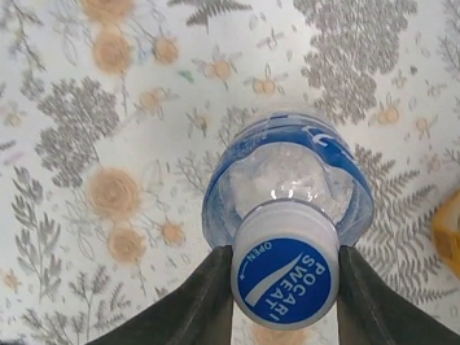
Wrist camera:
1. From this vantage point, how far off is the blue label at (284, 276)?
roughly 13.4 centimetres
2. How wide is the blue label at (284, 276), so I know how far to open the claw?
roughly 2.4 centimetres
